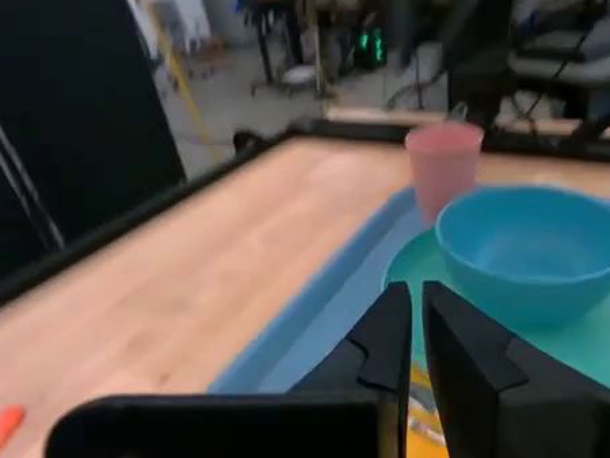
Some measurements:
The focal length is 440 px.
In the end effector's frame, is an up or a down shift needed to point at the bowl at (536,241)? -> In gripper coordinates, pointing straight at the bowl at (536,241) requires the gripper to move down.
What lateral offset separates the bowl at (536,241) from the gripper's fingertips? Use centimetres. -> Relative to the jaws, the side-to-side position of the bowl at (536,241) is 14.1 cm to the right.
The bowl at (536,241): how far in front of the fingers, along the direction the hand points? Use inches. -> Along the tool axis, the bowl at (536,241) sits beyond the tool tip by 10.8 in.
